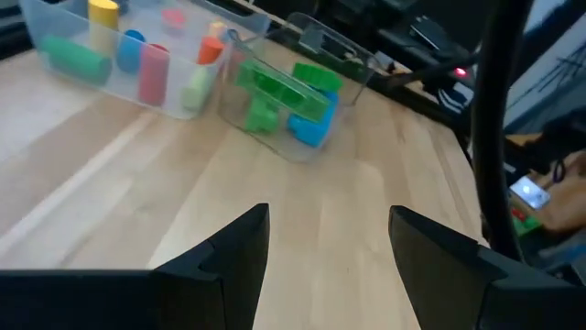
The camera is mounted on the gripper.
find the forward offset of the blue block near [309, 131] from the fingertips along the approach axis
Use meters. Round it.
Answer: Something like 0.31 m.
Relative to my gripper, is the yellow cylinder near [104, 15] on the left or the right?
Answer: Left, no doubt.
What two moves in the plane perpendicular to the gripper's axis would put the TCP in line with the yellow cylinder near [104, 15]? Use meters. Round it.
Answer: It's 0.23 m left and 0.11 m up.
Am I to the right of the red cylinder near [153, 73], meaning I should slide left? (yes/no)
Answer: yes
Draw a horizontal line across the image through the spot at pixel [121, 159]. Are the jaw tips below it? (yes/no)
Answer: Yes.
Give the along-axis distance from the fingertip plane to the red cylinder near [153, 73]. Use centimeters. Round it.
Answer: Roughly 24 cm.
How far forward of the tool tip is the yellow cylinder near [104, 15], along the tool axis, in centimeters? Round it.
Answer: 29 cm more.
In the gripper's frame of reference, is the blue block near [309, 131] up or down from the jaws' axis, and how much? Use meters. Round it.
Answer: Shift 0.04 m down.
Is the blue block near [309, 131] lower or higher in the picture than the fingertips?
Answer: The blue block near [309, 131] is higher in the picture.
